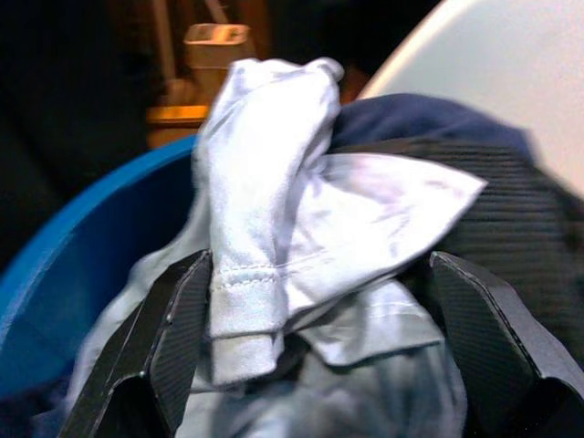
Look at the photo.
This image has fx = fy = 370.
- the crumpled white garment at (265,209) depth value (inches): 5
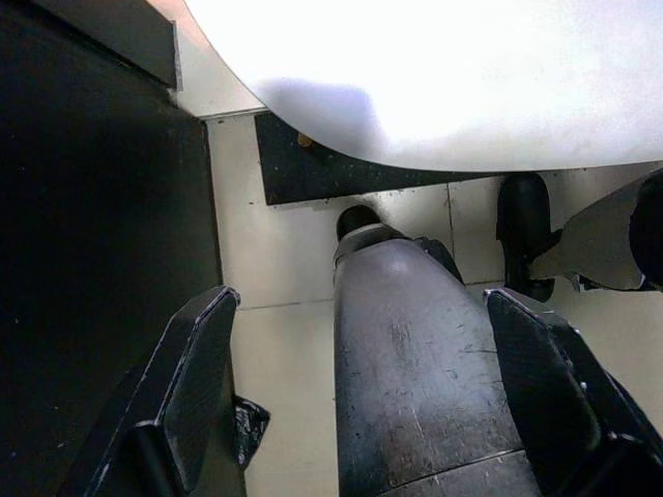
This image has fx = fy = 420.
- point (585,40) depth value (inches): 7
